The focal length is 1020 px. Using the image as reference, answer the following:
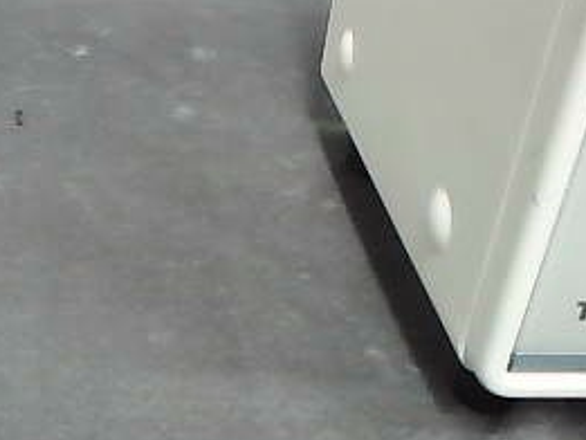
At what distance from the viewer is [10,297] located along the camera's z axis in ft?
1.089

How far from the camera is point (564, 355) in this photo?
0.939 feet

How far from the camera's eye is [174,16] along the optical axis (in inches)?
22.21

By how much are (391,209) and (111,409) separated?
118 millimetres

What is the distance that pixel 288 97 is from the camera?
0.492 m

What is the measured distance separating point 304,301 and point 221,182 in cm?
8.3

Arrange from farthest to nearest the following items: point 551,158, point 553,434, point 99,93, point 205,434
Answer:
point 99,93 → point 553,434 → point 205,434 → point 551,158

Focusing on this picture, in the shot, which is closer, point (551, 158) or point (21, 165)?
point (551, 158)

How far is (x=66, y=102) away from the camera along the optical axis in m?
0.461

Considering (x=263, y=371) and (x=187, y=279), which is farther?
(x=187, y=279)

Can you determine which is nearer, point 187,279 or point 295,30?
point 187,279

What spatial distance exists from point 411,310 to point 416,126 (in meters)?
0.068

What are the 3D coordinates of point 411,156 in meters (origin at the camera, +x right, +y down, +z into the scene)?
(0.037, -0.020, 0.330)

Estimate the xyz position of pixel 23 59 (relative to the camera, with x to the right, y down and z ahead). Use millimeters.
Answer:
(-133, -80, 494)

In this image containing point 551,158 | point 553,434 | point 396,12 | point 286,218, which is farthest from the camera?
point 286,218

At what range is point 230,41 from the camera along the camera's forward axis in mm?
544

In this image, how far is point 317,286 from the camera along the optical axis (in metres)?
0.363

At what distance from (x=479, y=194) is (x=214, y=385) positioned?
0.318 ft

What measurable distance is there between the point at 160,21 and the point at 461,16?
295 mm

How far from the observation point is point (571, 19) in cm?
23.7

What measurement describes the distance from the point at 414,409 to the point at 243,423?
5.3cm

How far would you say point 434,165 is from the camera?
0.313 m

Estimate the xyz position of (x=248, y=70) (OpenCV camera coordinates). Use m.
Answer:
(-0.023, -0.075, 0.515)
